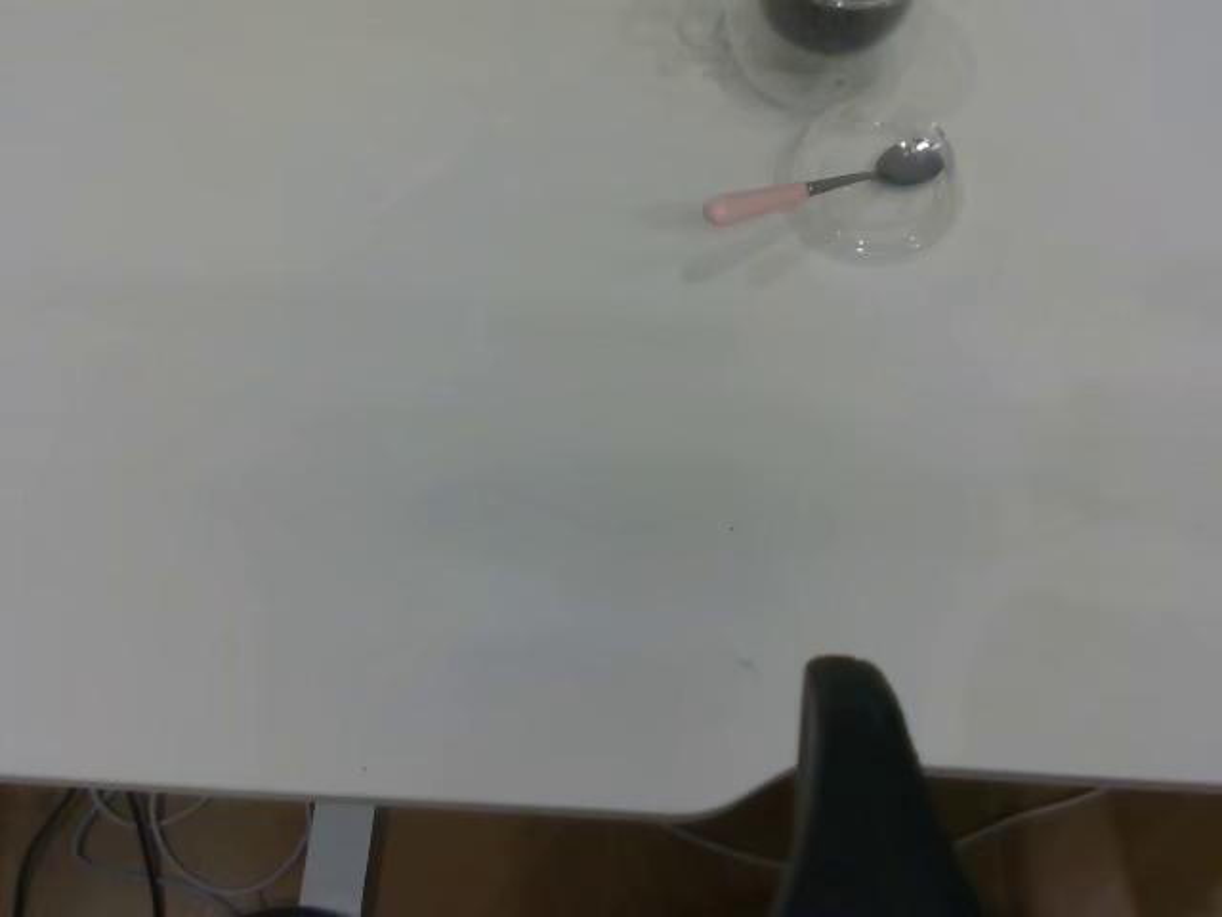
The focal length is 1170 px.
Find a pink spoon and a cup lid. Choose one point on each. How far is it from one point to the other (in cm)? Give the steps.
Pink spoon: at (783, 197), depth: about 55.3 cm
Cup lid: at (877, 191), depth: about 56.3 cm
Offset in the image plane: about 4.6 cm
Depth offset = 56.3 - 55.3 = 1.0 cm
Total distance = sqrt(offset in the image plane^2 + depth offset^2) = sqrt(4.6^2 + 1.0^2) = 4.7 cm
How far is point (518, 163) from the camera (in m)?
0.56
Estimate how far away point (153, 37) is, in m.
0.58
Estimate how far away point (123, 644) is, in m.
0.46
